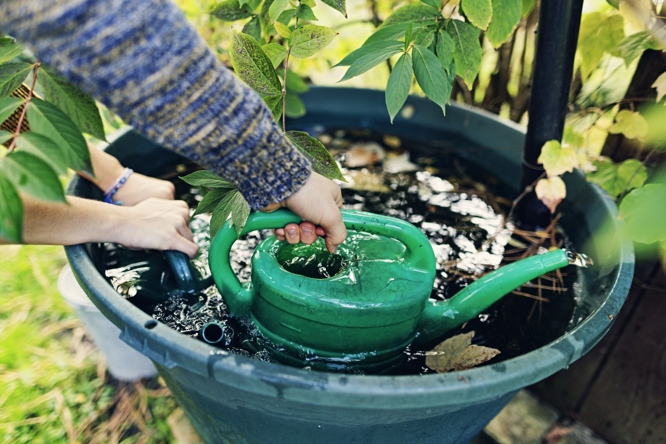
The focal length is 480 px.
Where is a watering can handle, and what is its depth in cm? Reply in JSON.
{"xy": [286, 216], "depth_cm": 49.6}
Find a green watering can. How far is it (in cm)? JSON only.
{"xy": [356, 292], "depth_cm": 51.1}
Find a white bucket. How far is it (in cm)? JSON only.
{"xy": [104, 333], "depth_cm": 80.6}
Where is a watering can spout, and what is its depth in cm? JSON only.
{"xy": [484, 293], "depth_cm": 54.9}
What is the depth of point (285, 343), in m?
0.548
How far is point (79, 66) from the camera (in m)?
0.354
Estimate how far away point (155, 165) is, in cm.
96.8
